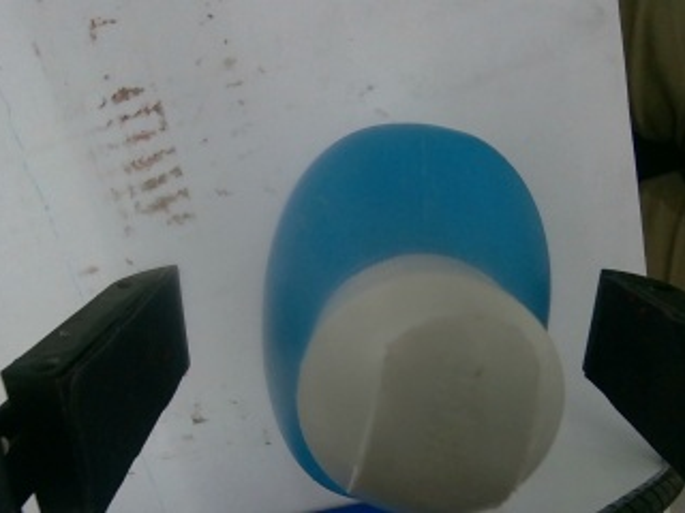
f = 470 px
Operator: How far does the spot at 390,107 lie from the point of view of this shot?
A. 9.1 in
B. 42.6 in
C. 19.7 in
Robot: A
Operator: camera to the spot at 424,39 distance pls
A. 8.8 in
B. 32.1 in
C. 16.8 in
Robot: A
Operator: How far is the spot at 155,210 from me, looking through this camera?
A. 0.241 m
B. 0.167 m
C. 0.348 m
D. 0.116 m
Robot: A
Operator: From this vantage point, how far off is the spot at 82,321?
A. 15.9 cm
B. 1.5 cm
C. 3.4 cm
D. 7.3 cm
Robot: D
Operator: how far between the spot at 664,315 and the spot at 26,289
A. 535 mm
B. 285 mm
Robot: B
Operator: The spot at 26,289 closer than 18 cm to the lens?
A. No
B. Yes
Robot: A
